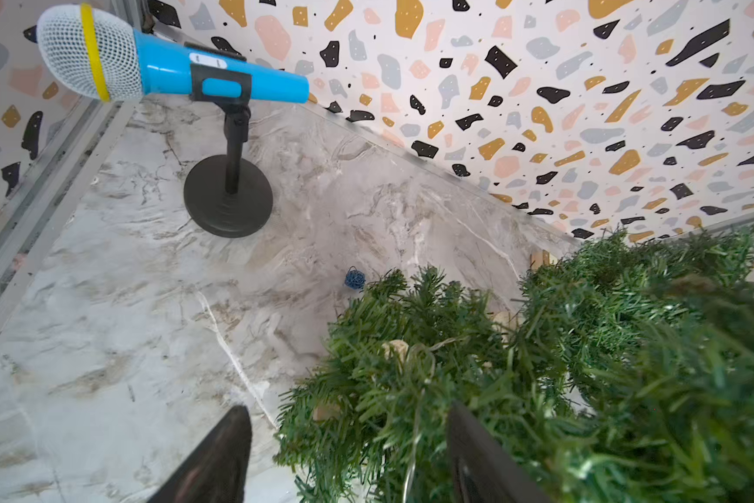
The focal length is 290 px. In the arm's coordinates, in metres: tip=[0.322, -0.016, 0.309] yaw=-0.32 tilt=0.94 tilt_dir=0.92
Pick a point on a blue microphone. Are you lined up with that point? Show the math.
Blue microphone: at (112, 62)
Spot straight below the gripper: (246, 394)
Error right in the image ≈ -0.131 m
Error up in the image ≈ 0.187 m
Image right, in the arm's axes = (cos(yaw), sin(yaw)) = (cos(-0.32), sin(-0.32)) = (0.949, -0.315)
Image up, in the arm's axes = (-sin(yaw), cos(yaw)) = (0.315, 0.949)
Move = error right × image right + error up × image up = -0.131 × (0.949, -0.315) + 0.187 × (0.315, 0.949) = (-0.065, 0.219) m
New position = tip + move = (0.322, -0.016) + (-0.065, 0.219) = (0.257, 0.203) m
Distance to move = √((-0.065)² + 0.219²) = 0.228 m
Lined up (within 0.02 m)? 0.228 ≥ 0.02, so no
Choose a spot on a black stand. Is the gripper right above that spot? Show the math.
Black stand: at (228, 196)
Spot straight below the gripper: (246, 394)
Error right in the image ≈ -0.055 m
Error up in the image ≈ 0.226 m
Image right, in the arm's axes = (cos(yaw), sin(yaw)) = (cos(-0.32), sin(-0.32)) = (0.949, -0.315)
Image up, in the arm's axes = (-sin(yaw), cos(yaw)) = (0.315, 0.949)
Move = error right × image right + error up × image up = -0.055 × (0.949, -0.315) + 0.226 × (0.315, 0.949) = (0.019, 0.232) m
New position = tip + move = (0.322, -0.016) + (0.019, 0.232) = (0.341, 0.216) m
Distance to move = √(0.019² + 0.232²) = 0.233 m
Lined up (within 0.02 m)? 0.233 ≥ 0.02, so no
